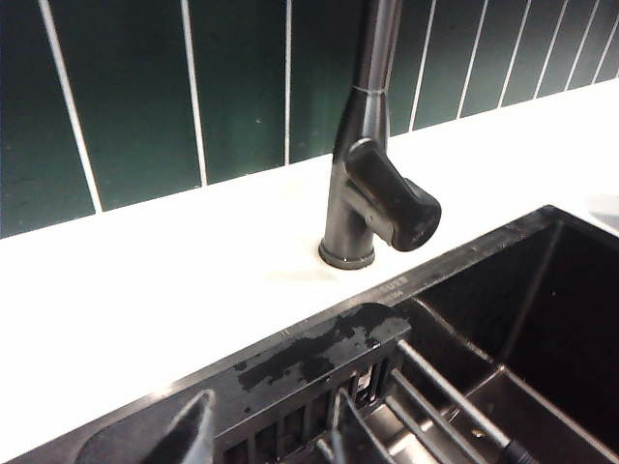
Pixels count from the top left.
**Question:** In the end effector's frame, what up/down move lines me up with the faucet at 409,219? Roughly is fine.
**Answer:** 5 centimetres down.

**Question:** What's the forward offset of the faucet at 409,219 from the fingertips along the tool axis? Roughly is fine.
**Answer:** 18 centimetres.

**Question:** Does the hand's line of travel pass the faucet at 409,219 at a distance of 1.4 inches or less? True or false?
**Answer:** False.

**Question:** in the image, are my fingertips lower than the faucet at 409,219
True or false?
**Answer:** True.

